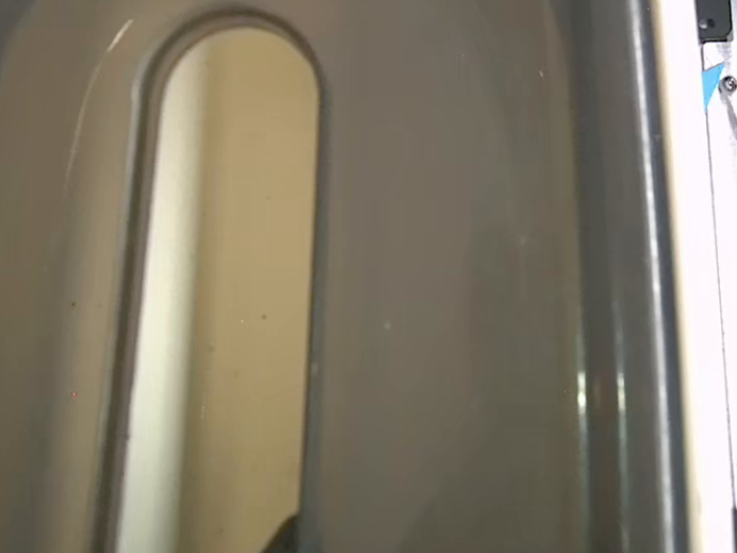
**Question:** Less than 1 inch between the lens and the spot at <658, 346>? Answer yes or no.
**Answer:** No

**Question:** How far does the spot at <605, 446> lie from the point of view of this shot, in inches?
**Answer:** 3.2

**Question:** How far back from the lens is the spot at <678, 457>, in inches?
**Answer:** 3.0

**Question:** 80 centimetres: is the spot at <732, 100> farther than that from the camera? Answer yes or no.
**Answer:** No

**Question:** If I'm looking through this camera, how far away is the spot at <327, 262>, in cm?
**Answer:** 9.5

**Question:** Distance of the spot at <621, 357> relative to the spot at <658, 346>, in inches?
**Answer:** 0.2

